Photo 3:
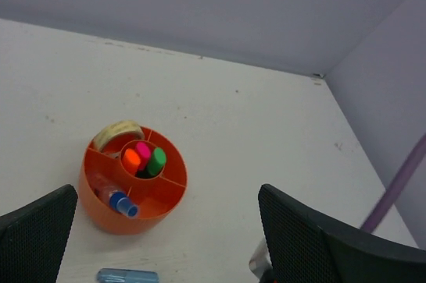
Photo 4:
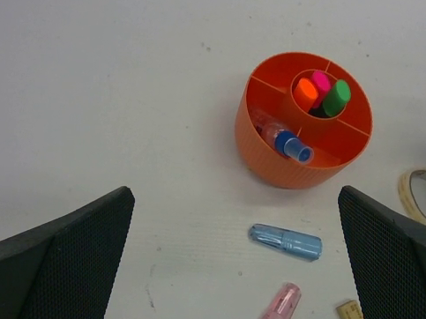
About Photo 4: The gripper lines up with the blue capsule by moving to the right.
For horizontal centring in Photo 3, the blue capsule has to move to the right.
